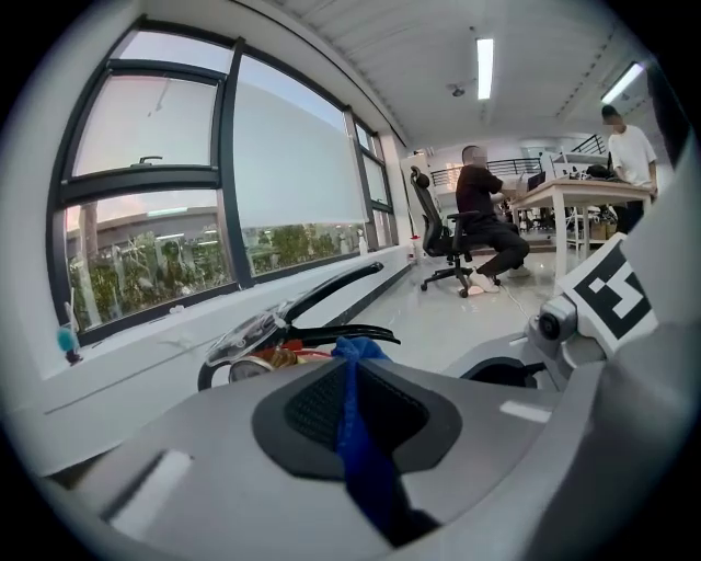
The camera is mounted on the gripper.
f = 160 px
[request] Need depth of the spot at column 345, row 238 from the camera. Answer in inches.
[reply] 68.2 inches.
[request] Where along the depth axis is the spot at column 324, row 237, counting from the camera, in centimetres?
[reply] Approximately 147.9 centimetres.
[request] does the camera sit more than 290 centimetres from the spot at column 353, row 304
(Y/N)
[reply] N
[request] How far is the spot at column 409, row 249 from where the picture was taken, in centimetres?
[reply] Maybe 244.4 centimetres.
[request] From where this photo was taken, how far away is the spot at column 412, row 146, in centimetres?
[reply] Maybe 329.6 centimetres.
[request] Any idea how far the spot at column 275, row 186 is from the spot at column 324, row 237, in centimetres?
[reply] approx 60.5 centimetres
